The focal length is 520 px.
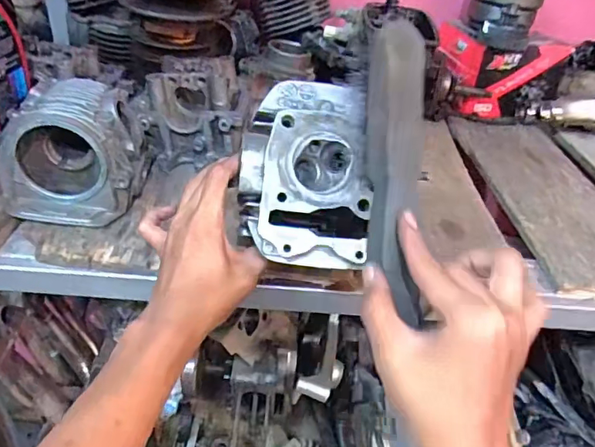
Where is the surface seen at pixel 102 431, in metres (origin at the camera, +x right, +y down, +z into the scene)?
(-0.121, 0.129, 0.319)

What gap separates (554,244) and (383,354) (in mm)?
364

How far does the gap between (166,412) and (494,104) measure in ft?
2.644

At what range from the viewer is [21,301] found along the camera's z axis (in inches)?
30.47

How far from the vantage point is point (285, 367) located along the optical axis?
838 mm

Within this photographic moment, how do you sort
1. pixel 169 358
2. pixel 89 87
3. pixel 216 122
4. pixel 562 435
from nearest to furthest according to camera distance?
pixel 169 358 < pixel 89 87 < pixel 216 122 < pixel 562 435

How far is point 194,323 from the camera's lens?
385 mm

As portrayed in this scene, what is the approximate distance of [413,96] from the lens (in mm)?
348

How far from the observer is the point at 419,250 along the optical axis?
31.3 cm

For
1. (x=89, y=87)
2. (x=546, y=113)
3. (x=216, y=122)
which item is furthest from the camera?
(x=546, y=113)

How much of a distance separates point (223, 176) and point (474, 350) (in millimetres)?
223

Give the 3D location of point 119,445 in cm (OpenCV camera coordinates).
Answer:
(-11.1, 13.8, 32.2)

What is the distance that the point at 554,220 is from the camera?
1.994 feet

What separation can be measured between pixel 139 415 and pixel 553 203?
542 mm

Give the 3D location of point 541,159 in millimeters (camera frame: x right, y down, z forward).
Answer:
(354, -92, 747)

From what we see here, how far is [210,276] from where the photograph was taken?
0.395 meters

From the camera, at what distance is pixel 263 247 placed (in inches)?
15.63

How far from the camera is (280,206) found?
1.328 ft

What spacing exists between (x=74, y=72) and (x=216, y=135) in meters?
0.175

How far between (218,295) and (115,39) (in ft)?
1.856

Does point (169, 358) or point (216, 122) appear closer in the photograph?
point (169, 358)

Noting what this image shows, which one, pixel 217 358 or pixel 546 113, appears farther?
pixel 217 358

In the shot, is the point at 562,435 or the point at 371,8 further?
the point at 562,435
